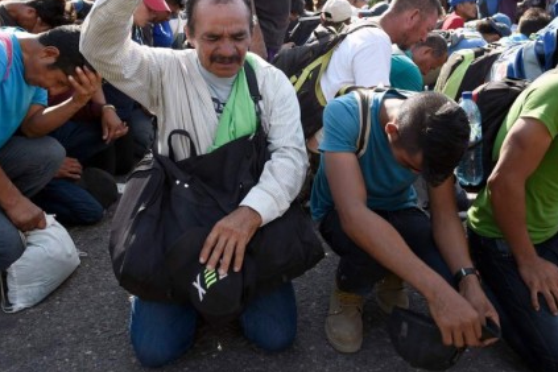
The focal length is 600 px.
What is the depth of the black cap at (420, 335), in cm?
231.4
